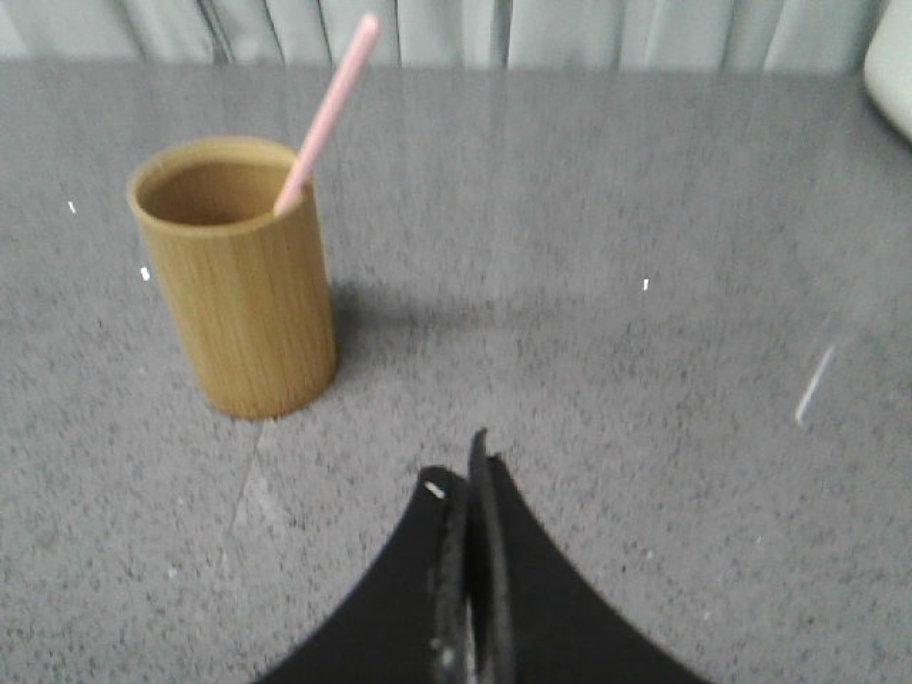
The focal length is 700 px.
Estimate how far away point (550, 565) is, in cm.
8.2
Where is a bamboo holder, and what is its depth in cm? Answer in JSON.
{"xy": [238, 267], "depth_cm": 31.3}
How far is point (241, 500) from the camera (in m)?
0.353
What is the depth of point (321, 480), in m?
0.360
